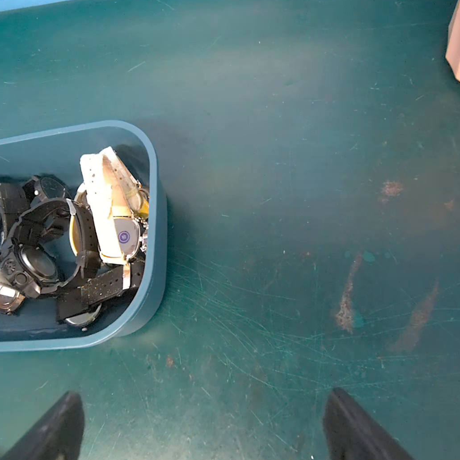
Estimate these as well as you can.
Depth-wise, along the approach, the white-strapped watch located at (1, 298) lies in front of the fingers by 15.3 centimetres.
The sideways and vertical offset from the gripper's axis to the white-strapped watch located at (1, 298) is 17.1 centimetres left and 6.8 centimetres down.
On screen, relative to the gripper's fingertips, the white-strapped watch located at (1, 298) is higher.
